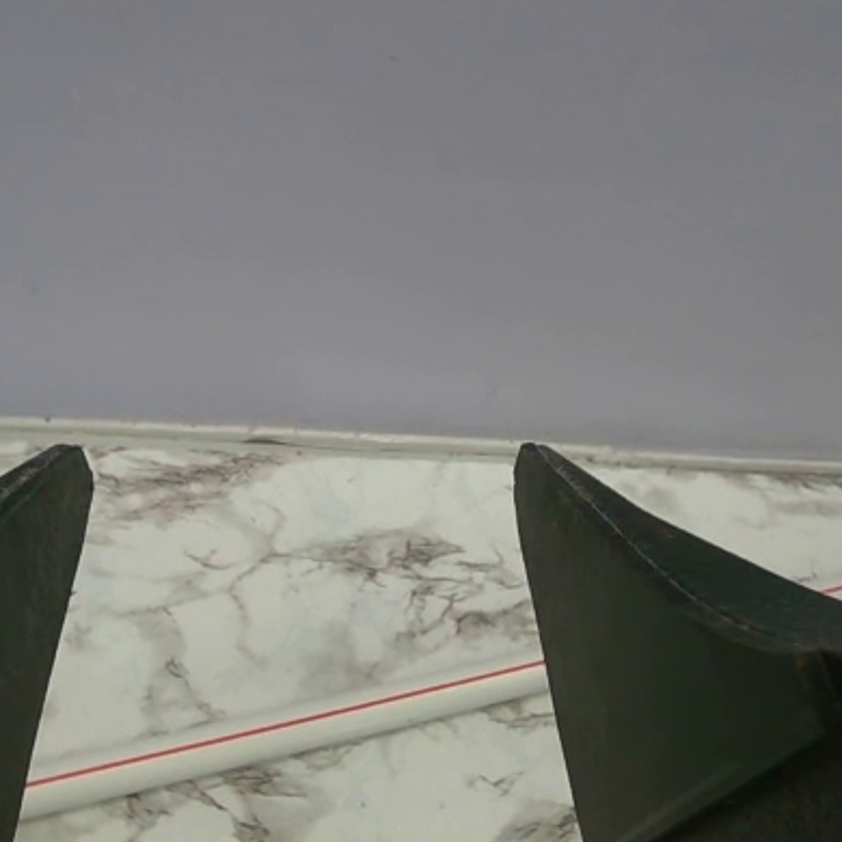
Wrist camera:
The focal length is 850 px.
### Is 0.9 meters more than the distance from the fingertips to the white pipe @ (152, 763)? (yes/no)
yes

